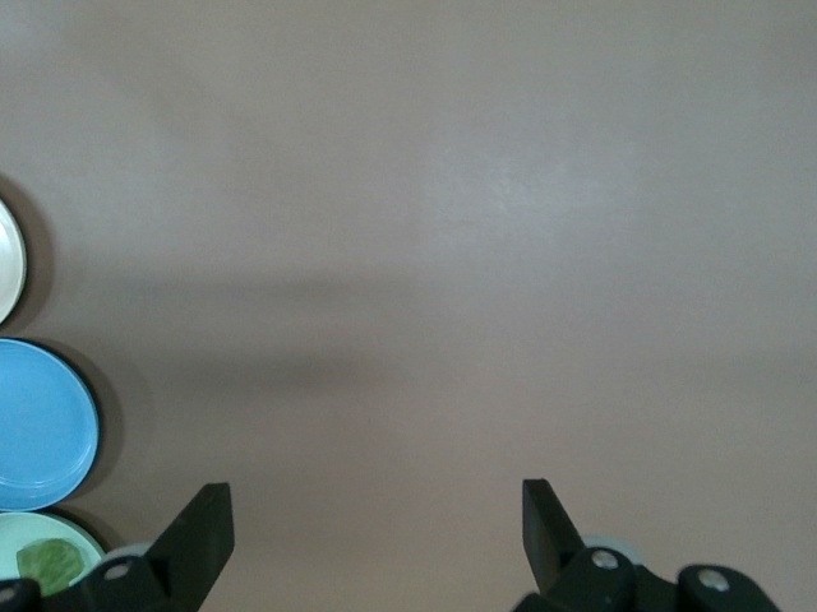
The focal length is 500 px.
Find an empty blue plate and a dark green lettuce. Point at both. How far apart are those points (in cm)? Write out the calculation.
Empty blue plate: at (38, 425), depth ≈ 55.5 cm
Dark green lettuce: at (50, 561), depth ≈ 55.6 cm
Difference in the image plane ≈ 15.6 cm
Depth difference = 55.6 - 55.5 = 0.1 cm
Distance = sqrt(difference in the image plane^2 + depth difference^2) = sqrt(15.6^2 + 0.1^2) = 15.6 cm
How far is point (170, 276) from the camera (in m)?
0.533
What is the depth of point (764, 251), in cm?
51.4
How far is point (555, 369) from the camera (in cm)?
53.7
